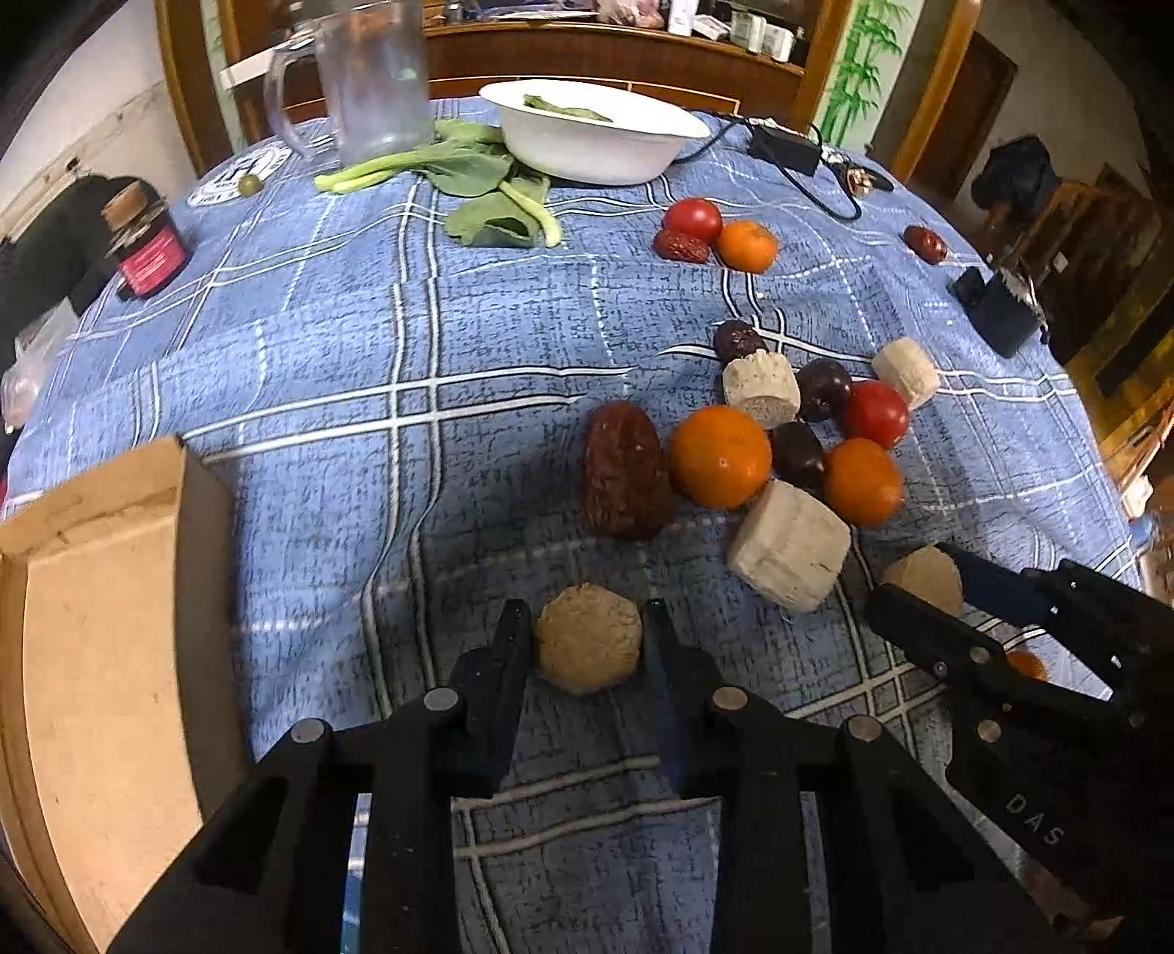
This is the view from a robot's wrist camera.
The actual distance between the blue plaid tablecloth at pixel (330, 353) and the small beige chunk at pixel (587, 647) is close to 0.158 m.
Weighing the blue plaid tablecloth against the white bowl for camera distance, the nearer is the blue plaid tablecloth.
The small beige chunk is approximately 0.027 m in width.
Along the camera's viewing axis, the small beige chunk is 0.105 m out.
